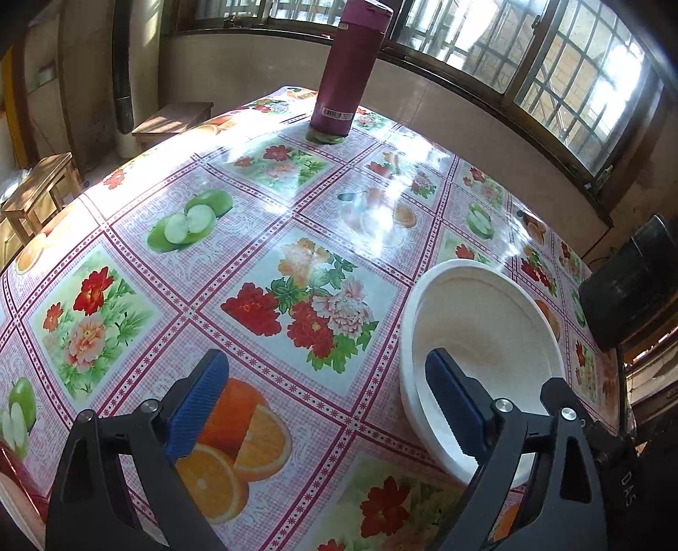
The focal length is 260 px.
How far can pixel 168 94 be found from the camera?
3.868ft

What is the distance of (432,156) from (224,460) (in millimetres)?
474

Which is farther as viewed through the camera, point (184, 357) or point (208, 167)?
point (208, 167)

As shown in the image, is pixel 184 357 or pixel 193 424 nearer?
pixel 193 424

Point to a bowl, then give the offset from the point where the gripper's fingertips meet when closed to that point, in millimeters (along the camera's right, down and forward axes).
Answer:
(487, 335), offset (123, 9, 38)

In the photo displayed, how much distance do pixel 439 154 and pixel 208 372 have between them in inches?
18.40

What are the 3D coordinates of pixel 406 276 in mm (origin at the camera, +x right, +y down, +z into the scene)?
(68, -1, 212)

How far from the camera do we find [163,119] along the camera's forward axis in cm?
81.8

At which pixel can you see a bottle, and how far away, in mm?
[352,68], 259 mm

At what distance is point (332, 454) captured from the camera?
0.405ft

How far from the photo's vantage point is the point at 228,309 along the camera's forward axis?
0.160 m

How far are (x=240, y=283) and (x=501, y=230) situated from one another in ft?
1.149

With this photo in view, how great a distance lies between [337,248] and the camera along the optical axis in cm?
21.3

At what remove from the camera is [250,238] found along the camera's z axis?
0.196 metres

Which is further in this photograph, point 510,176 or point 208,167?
point 510,176

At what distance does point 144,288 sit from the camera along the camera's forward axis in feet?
0.493

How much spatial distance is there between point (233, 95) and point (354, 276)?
1.445m

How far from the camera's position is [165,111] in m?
0.867

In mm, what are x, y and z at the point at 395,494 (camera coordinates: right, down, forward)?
(42, 130, 112)

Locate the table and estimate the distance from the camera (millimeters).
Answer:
[263,237], 200 millimeters
